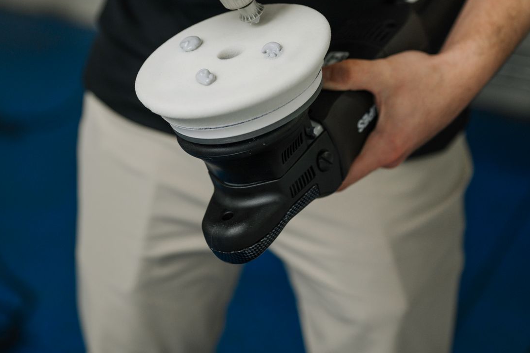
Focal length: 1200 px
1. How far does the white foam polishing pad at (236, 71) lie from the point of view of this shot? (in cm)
About 91.4 cm.
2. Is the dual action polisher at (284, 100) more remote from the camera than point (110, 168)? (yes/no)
no
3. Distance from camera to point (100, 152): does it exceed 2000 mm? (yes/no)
no
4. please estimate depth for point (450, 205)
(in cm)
Somewhere near 122.7 cm.
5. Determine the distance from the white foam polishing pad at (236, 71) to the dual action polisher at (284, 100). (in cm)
Around 4.2 cm.
